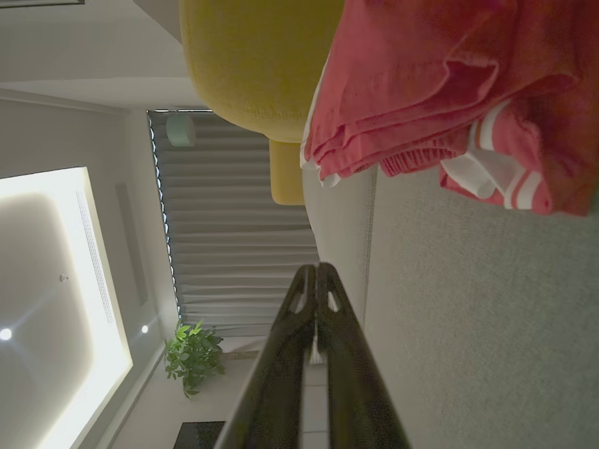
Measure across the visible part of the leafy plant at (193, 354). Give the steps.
Physical size: about 73.9 cm
Opposite edges: (192, 329), (196, 394)
Size in pixels = sqrt((196 - 192)^2 + (394 - 329)^2) = 65 px
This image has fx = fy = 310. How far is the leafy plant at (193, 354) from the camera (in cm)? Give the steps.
Distance from the camera = focal length * physical size / size in pixels = 310 * 73.9 / 65 = 352.4 cm
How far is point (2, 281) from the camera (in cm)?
199.9
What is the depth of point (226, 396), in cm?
340.4
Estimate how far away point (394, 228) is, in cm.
32.0
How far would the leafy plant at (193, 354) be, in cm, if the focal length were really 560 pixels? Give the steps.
Distance from the camera = focal length * physical size / size in pixels = 560 * 73.9 / 65 = 636.7 cm
